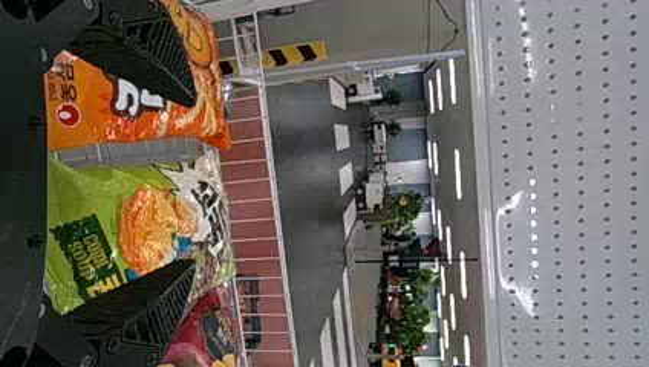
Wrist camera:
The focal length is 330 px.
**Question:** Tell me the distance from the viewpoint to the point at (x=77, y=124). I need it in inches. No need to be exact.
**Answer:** About 9 in.

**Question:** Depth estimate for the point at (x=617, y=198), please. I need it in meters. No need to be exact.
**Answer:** About 0.36 m.

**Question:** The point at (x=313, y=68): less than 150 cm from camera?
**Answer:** No.

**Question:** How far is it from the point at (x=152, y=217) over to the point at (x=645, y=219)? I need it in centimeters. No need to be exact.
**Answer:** About 50 cm.

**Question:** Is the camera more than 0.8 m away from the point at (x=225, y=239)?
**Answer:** No.

